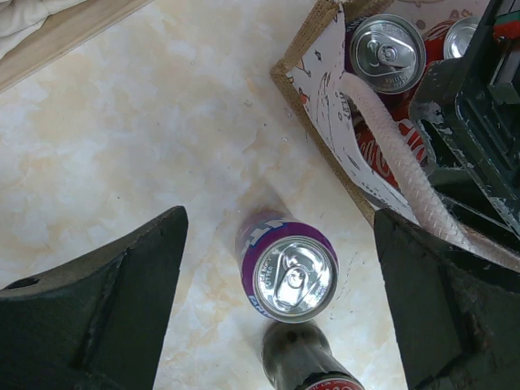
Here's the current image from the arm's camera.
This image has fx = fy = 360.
axial distance tip to the can at (287, 260): 18 millimetres
fingertip-to-can at (287, 260) lateral offset: 4 millimetres to the right
